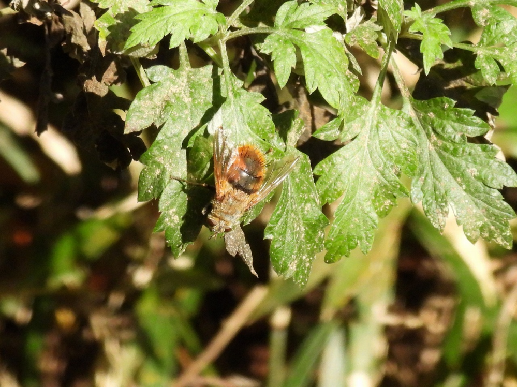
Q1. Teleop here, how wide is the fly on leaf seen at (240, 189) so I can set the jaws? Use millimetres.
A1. 8 mm

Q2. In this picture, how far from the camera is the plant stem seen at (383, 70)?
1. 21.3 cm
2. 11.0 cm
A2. 2

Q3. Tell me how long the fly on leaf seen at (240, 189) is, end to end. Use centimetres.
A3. 1.7 cm

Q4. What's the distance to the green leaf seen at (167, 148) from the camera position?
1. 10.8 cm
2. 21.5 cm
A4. 1

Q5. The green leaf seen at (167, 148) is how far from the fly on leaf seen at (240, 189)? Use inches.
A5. 0.8 in

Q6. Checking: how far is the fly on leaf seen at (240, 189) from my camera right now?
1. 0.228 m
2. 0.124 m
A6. 2

